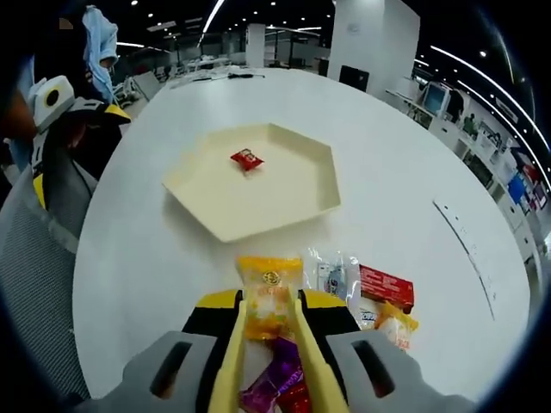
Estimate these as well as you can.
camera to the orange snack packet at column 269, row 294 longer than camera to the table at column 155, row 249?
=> no
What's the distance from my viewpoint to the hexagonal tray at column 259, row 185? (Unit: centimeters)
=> 22.4 cm from the camera.
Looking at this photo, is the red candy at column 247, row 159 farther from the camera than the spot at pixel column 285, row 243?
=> yes
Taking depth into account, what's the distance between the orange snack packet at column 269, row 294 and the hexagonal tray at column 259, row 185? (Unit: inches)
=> About 5.3 in.
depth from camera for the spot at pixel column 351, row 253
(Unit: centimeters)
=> Looks like 17.3 cm.
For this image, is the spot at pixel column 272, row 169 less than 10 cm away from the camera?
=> no
